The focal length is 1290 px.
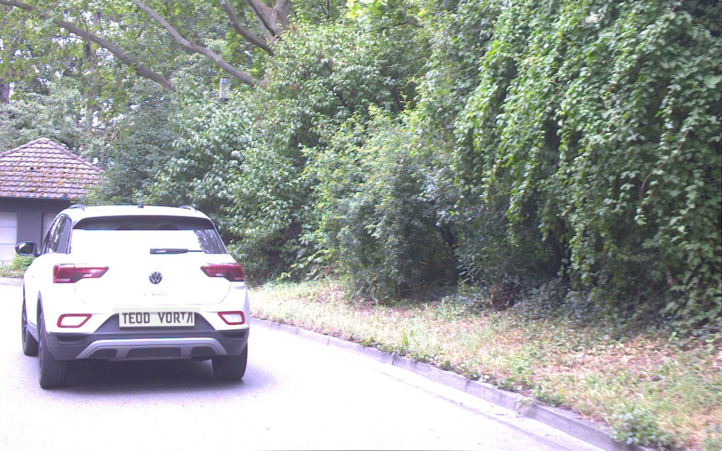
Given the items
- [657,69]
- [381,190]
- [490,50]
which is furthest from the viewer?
[381,190]

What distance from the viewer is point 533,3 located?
12.0 metres

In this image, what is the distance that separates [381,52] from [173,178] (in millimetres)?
4971

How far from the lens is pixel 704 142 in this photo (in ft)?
34.7

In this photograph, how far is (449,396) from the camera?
10.5 m

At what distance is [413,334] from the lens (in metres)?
13.7

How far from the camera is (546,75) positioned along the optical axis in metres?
11.2

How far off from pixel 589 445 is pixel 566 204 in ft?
12.8

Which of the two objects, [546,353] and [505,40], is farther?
[505,40]

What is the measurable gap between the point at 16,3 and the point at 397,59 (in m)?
11.9

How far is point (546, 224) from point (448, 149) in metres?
1.40

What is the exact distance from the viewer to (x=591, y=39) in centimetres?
1088

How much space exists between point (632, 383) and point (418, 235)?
6.75m

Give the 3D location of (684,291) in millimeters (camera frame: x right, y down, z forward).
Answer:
(2671, 578, 10567)

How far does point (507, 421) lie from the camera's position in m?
9.30

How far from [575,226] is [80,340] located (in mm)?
4508

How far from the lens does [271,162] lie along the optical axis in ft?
66.9

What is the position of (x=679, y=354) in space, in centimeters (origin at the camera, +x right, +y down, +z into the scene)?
(255, 106, 1025)

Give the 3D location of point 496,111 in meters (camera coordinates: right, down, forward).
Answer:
(1.32, -1.04, 12.32)

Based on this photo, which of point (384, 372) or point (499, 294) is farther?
point (499, 294)

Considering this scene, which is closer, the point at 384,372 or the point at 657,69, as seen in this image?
the point at 657,69

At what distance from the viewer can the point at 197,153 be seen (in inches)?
868

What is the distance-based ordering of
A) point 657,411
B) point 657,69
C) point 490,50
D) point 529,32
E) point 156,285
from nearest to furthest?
1. point 657,411
2. point 156,285
3. point 657,69
4. point 529,32
5. point 490,50
